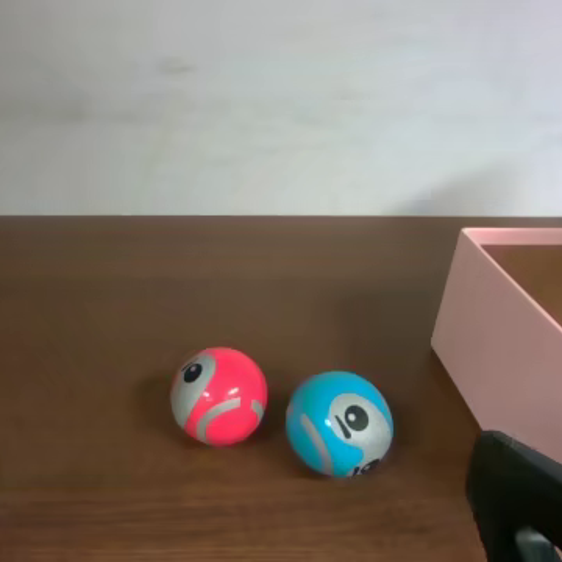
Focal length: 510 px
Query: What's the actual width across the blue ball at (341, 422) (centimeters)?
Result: approximately 5.7 centimeters
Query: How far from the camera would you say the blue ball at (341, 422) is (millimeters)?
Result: approximately 266 millimeters
